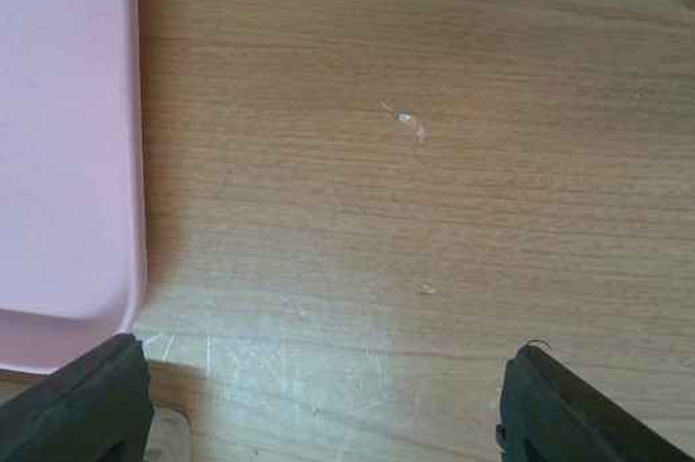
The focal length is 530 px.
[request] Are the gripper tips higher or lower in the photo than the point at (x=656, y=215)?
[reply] In the photo, the gripper tips appear lower than the point at (x=656, y=215).
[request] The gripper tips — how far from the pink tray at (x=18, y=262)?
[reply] Looks like 4.5 inches.
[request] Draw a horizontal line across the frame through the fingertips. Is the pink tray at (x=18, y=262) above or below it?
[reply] In the frame, the pink tray at (x=18, y=262) is above the fingertips.
